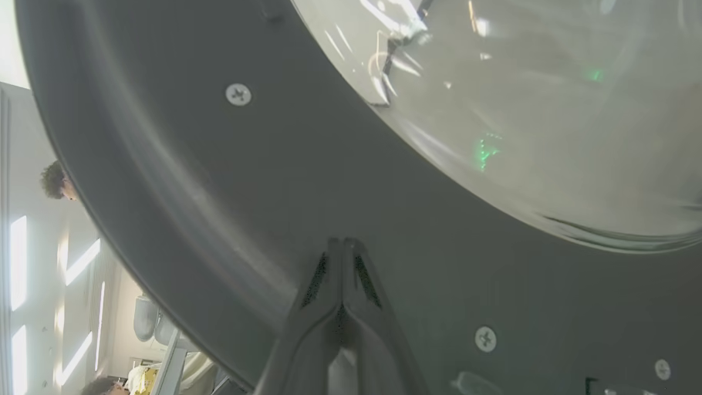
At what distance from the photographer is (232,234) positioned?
0.382 ft

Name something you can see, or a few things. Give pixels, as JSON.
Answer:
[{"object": "bulging clear glass bowl", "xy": [531, 65]}]

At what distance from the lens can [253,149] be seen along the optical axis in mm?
129

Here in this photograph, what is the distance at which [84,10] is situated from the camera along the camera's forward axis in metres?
0.127

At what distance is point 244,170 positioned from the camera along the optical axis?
12.5 centimetres

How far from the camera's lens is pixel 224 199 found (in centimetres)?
11.8

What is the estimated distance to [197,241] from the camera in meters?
0.116

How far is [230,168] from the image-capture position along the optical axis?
0.123 meters

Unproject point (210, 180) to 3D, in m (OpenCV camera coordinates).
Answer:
(-0.045, -0.005, 0.119)

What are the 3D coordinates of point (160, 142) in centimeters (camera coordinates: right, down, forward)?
(-6.1, -1.7, 11.8)

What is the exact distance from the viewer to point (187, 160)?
0.389 feet
